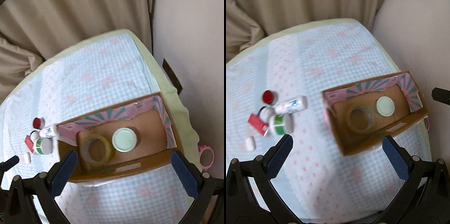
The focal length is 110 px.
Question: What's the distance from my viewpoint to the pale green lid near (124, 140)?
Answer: 29.1 centimetres

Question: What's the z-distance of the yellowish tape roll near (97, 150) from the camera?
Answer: 33.9 centimetres

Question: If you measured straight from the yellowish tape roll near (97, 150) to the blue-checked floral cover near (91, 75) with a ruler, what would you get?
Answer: 29.9 centimetres

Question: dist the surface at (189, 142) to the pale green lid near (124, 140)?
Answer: 21.5 centimetres

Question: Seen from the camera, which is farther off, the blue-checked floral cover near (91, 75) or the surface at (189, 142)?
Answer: the blue-checked floral cover near (91, 75)

